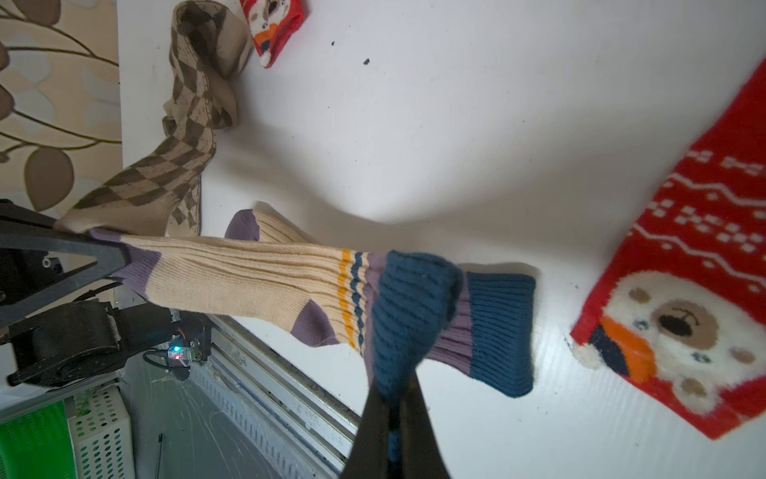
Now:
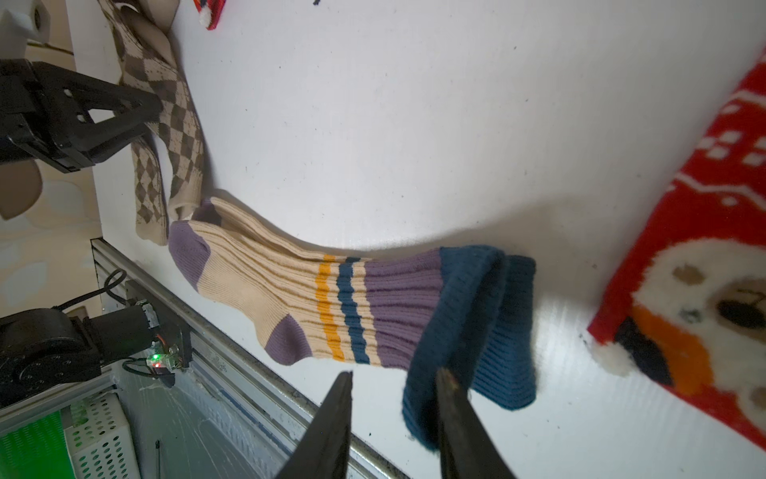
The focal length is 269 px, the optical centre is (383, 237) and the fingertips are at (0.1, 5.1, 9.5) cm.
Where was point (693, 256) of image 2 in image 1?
[642, 283]
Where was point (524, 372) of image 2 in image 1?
[525, 366]
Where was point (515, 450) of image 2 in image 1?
[511, 433]
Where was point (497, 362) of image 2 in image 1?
[503, 357]
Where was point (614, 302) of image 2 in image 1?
[590, 313]
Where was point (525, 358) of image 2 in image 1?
[525, 354]
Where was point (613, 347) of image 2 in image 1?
[588, 347]
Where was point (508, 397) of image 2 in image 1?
[511, 386]
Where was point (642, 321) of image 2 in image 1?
[609, 327]
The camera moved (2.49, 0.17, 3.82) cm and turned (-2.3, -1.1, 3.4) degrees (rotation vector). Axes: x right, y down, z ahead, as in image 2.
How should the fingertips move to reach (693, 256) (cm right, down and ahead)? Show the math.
In image 1: (642, 283)
Lens distortion: small
Without the rotation = (642, 283) rotated by (2.3, 1.1, -3.4) degrees = (653, 257)
Shift in x = 653 − 693 = -40 px
Pixels from centre = 653 − 383 = 270 px
Depth = (focal length × move right − pixels from centre × move ahead) / shift = (269 × 2.49 − 270 × 3.82) / (-40) = (669.81 − 1031.4) / (-40) = -361.59 / (-40) = 9.0 cm
Right of the camera = (x − centre x) × depth / focal length = (693 − 383) × 9.0 / 269 = 10.4 cm
Down from the camera = (y − centre y) × depth / focal length = (256 − 237) × 9.0 / 269 = 0.6 cm
Offset = (right, down, depth) − fingertips = (10.4, 0.6, 9.0) − (0.1, 5.1, 9.5) = (10.3, -4.5, -0.5) cm
Between the fingers? no
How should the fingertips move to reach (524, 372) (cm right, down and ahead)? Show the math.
In image 1: (525, 366)
Lens distortion: small, but non-square pixels can throw off triangulation
Depth ≈ 13.0 cm
Right of the camera ≈ 6.8 cm
Down from the camera ≈ 6.1 cm
Offset = (right, down, depth) − fingertips = (6.8, 6.1, 13.0) − (0.1, 5.1, 9.5) = (6.7, 1.0, 3.5) cm
Between the fingers? no
